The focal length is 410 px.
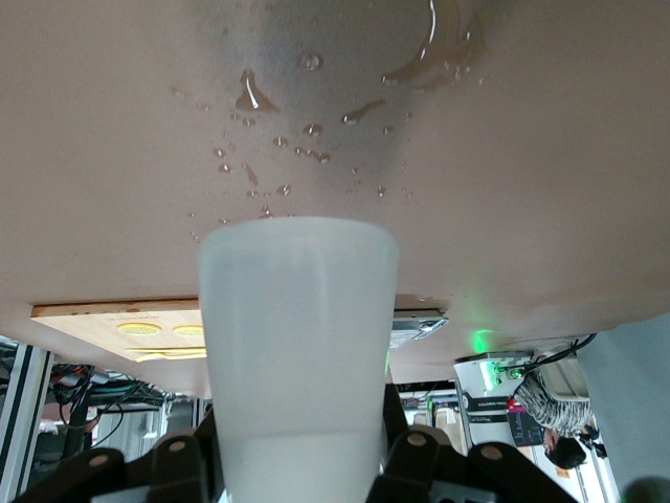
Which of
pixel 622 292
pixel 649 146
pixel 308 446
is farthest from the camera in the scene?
pixel 622 292

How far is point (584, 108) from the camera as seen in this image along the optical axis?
0.252 meters

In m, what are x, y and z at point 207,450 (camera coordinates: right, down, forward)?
(-0.038, 0.058, 0.118)

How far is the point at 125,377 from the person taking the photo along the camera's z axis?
1182mm

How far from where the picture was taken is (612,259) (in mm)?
510

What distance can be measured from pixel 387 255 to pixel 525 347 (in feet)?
3.730

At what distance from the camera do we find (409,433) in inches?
4.63

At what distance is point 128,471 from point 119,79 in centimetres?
18.8

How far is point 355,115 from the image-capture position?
245mm

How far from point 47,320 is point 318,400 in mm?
555

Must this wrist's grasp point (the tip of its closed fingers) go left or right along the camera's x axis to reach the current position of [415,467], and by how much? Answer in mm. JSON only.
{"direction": "right", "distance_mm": 30}

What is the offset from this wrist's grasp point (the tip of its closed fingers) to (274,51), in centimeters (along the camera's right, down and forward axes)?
(-2.0, -16.0, 3.6)

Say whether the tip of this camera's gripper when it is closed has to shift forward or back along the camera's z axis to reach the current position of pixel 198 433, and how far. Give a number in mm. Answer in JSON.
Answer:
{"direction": "back", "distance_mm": 43}

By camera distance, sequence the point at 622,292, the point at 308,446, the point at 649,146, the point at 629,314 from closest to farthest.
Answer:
the point at 308,446, the point at 649,146, the point at 622,292, the point at 629,314

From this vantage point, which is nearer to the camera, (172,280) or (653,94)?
(653,94)

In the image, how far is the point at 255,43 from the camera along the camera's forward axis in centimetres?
19.5

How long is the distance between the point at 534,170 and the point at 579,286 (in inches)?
15.05

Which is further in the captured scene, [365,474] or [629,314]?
[629,314]

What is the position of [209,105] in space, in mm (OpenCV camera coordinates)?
(-73, -84, 229)

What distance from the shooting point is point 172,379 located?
1194 mm

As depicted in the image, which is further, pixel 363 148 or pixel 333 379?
pixel 363 148

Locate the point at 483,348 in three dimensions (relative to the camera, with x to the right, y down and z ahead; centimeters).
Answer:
(39.1, 25.6, 108.6)

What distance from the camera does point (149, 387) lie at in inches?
50.92

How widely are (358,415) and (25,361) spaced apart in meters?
0.752

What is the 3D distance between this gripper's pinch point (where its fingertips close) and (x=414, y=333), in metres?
0.530

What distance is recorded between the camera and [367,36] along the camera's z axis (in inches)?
7.68

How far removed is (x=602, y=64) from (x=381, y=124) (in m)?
0.125
